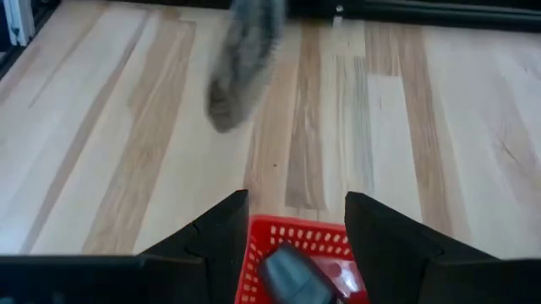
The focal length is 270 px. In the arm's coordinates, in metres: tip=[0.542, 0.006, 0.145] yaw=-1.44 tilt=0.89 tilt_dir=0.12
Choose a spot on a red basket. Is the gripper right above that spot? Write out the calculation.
Red basket: at (318, 237)
Going straight down, the gripper lands at: (284, 251)
Error right in the picture: about 0.028 m
Error up in the picture: about 0.011 m
Picture right, in the arm's axes = (cos(yaw), sin(yaw)) = (cos(-1.44), sin(-1.44)) = (0.130, -0.991)
Picture up, in the arm's axes = (-sin(yaw), cos(yaw)) = (0.991, 0.130)
Move = error right * picture right + error up * picture up = 0.028 * (0.130, -0.991) + 0.011 * (0.991, 0.130) = (0.015, -0.026) m
Goal = tip + move = (0.542, 0.006) + (0.015, -0.026) = (0.557, -0.020) m
Length of the move = sqrt(0.015^2 + (-0.026)^2) = 0.030 m
Lined up (within 0.02 m)? 0.030 >= 0.02, so no
